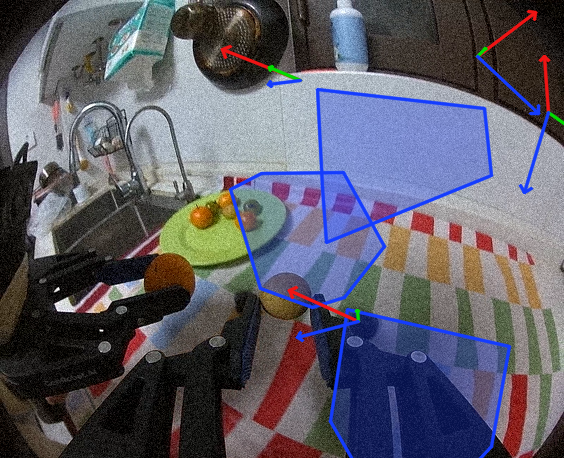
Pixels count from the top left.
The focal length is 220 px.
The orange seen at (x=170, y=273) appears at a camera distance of 137 mm.
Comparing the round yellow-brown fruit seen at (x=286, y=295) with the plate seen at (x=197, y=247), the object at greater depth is the plate.
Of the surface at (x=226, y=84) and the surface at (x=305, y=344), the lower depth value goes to the surface at (x=305, y=344).
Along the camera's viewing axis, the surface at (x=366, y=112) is 292 mm out.
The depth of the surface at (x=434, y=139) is 261 mm.
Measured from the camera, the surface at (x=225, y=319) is 220 mm away.
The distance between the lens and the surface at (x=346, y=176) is 380 mm.
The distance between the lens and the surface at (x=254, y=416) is 137 mm.
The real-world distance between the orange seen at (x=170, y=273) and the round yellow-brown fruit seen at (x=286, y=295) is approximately 86 mm.
